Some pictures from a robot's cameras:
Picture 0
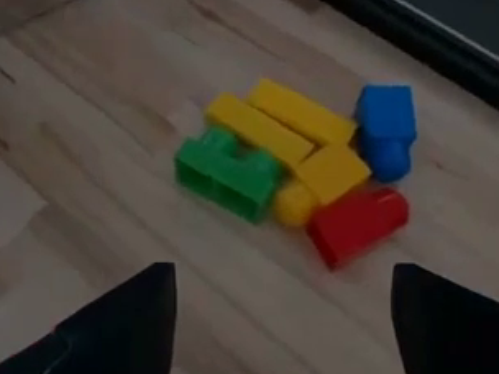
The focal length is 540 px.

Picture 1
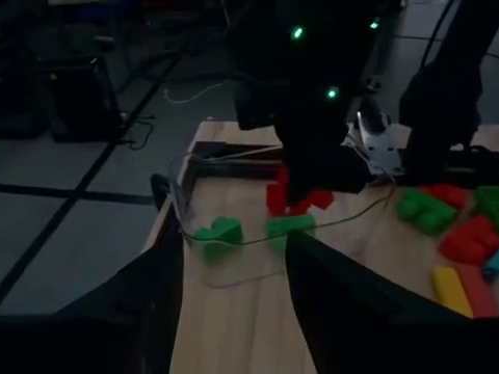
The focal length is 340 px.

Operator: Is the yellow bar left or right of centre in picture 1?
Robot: Right.
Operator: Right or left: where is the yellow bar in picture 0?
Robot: Right.
